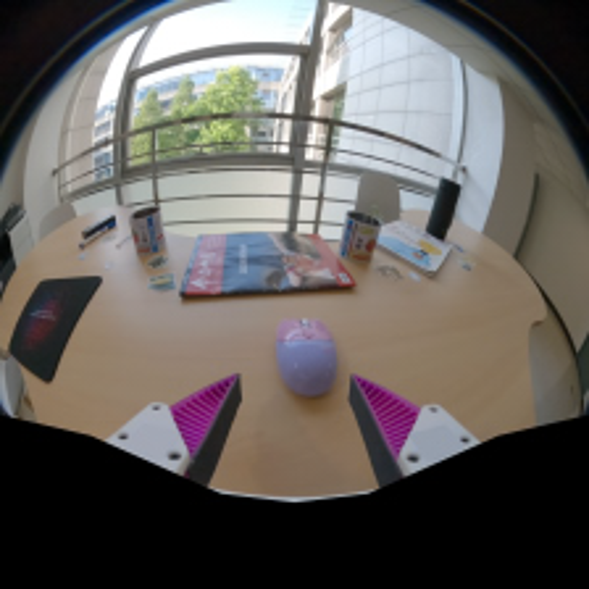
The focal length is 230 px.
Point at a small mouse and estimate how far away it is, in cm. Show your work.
Pixel: (306, 351)
Opposite edges: (280, 357), (335, 357)
Span in pixels = 335 - 280 = 55 px
Real span: about 5.6 cm
Distance = focal length * real span / span in pixels = 230 * 5.6 / 55 = 23.4 cm
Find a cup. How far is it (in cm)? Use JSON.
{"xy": [361, 230], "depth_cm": 40.5}
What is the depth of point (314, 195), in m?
1.684
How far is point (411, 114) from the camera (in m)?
1.401
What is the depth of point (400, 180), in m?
1.667
